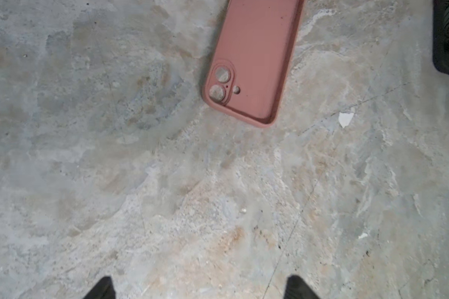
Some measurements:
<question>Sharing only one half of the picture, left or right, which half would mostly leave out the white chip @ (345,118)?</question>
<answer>left</answer>
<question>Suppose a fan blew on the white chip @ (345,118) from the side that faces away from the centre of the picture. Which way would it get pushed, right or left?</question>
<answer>left</answer>
